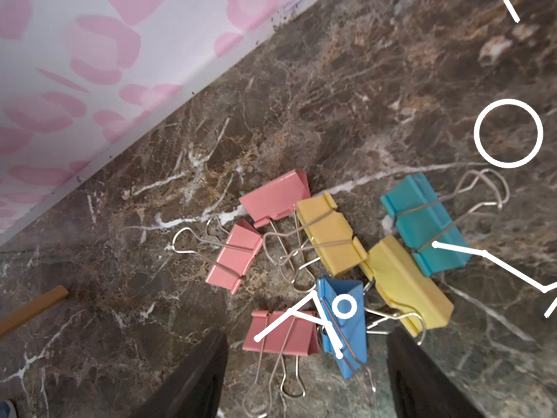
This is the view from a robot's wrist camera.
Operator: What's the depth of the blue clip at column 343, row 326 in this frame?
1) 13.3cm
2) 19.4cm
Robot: 1) 13.3cm
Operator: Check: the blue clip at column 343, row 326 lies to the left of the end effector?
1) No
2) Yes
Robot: 1) No
